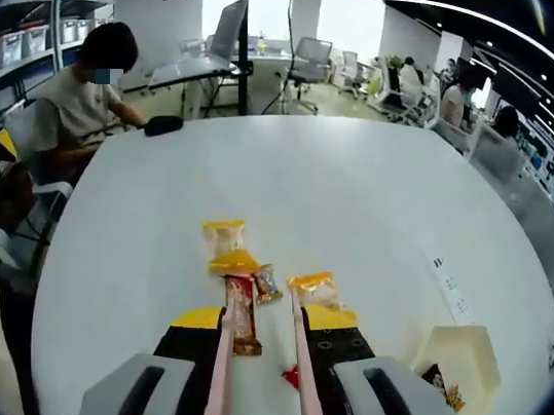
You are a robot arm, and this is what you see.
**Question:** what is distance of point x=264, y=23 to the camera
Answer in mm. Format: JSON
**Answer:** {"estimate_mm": 3042}

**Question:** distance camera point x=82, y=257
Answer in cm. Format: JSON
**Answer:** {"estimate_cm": 20.1}

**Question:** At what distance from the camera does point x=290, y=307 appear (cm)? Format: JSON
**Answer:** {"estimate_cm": 20.8}

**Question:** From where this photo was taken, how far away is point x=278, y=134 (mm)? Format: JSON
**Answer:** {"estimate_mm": 468}

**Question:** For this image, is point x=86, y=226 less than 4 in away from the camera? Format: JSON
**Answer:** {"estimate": false}

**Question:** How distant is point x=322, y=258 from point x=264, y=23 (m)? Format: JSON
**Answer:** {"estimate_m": 4.556}

